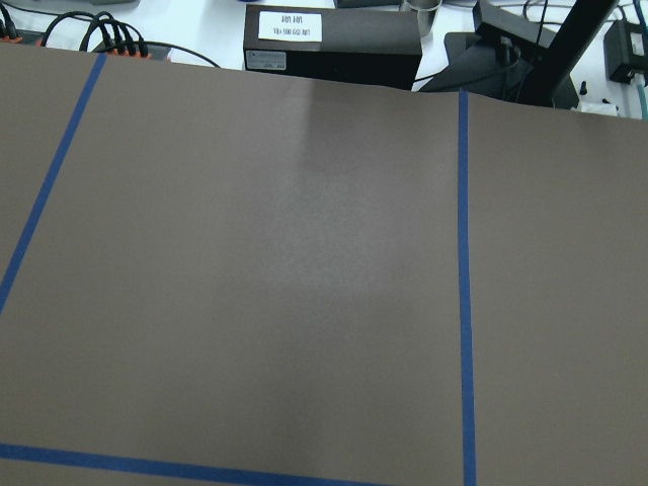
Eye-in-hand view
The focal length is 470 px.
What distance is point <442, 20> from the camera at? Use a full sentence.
Along the camera's viewing axis, point <442, 20> is 74.4 centimeters out.
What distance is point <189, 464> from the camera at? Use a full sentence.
Along the camera's viewing axis, point <189, 464> is 34.6 centimeters out.
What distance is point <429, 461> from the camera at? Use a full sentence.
Along the camera's viewing axis, point <429, 461> is 36.2 centimeters out.
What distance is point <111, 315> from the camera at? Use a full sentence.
Along the camera's viewing axis, point <111, 315> is 39.2 centimeters out.
